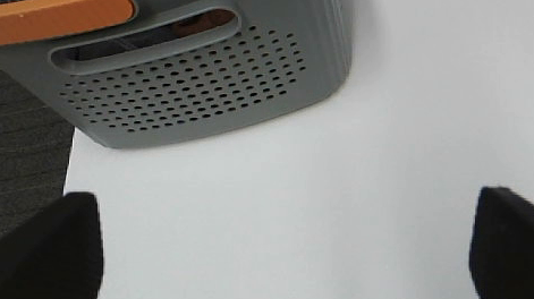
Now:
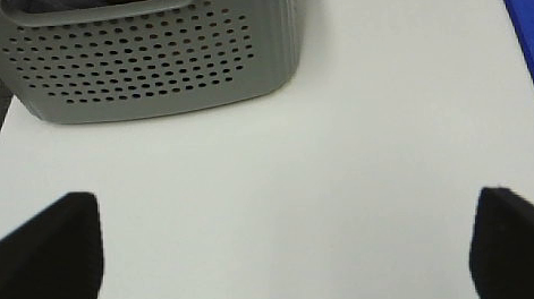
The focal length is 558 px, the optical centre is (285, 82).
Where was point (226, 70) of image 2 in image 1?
[279, 85]
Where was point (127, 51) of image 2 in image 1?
[179, 82]
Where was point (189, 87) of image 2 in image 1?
[245, 105]
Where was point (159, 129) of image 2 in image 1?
[219, 146]
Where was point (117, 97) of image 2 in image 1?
[175, 122]
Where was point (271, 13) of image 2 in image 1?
[319, 25]
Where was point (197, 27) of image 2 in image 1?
[246, 51]
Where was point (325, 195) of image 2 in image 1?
[395, 203]
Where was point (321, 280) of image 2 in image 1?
[401, 294]
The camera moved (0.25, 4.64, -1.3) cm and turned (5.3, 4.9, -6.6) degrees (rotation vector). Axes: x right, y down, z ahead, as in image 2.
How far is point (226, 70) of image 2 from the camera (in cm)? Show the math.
In image 1: (279, 85)
Lens distortion: small
With the camera's turn undone = (279, 85) rotated by (-5.3, -4.9, 6.6) degrees = (228, 133)
Shift in y = 133 − 70 = 63 px
Pixels from centre = 133 − 82 = 51 px
Depth = (focal length × move down − pixels from centre × move ahead) / shift = (558 × 4.64 − 51 × (-1.3)) / 63 = (2589.12 − (-66.3)) / 63 = 2655.42 / 63 = 42.1 cm
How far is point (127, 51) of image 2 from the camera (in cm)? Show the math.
In image 1: (179, 82)
Lens distortion: small
With the camera's turn undone = (179, 82) rotated by (-5.3, -4.9, 6.6) degrees = (126, 119)
Shift in y = 119 − 51 = 68 px
Pixels from centre = 119 − 82 = 37 px
Depth = (focal length × move down − pixels from centre × move ahead) / shift = (558 × 4.64 − 37 × (-1.3)) / 68 = (2589.12 − (-48.1)) / 68 = 2637.22 / 68 = 38.8 cm
